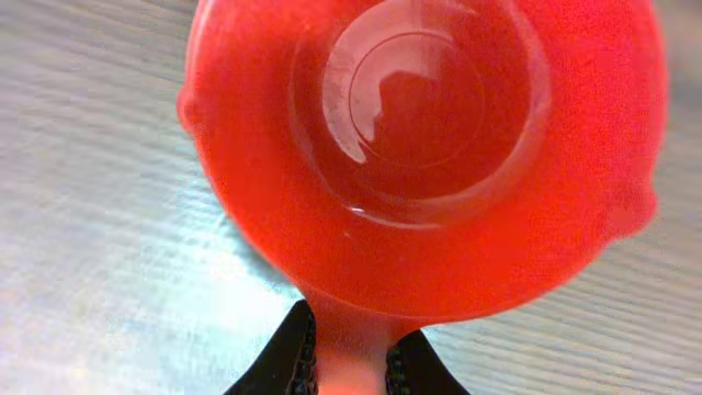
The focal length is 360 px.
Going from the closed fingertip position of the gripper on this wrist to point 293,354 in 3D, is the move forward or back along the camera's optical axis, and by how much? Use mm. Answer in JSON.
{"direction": "back", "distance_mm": 26}

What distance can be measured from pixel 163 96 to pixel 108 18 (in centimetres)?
2.1

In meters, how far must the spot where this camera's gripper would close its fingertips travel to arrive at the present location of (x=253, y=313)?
0.037

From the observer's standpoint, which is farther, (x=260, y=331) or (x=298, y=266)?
(x=260, y=331)

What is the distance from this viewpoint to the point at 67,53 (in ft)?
0.286

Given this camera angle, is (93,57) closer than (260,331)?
Yes

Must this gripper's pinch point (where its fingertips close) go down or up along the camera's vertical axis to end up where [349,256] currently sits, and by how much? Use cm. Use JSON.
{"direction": "up", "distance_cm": 1.9}

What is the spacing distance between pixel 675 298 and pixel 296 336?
0.127 metres

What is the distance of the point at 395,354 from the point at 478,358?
61 mm

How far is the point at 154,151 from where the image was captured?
0.096m

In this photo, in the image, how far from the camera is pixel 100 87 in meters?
0.090

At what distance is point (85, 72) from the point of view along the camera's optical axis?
8.9cm

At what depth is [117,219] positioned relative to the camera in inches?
4.03

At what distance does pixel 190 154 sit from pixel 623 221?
12.1 cm

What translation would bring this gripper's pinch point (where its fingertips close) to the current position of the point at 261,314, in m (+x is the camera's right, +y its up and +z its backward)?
(-0.029, -0.004, -0.020)

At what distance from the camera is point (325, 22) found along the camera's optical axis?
8.2 centimetres

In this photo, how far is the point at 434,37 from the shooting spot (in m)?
0.084

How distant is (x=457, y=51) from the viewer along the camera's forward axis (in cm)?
8.5

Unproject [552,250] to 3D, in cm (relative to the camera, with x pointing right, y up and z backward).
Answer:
(5.5, -1.5, -9.9)

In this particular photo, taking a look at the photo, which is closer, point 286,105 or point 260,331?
point 286,105

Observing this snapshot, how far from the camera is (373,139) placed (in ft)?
0.298

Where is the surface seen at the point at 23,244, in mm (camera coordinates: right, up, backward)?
(-98, -14, -104)

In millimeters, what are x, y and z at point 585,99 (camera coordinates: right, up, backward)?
(57, 25, -88)

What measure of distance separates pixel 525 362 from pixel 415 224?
2.90 inches
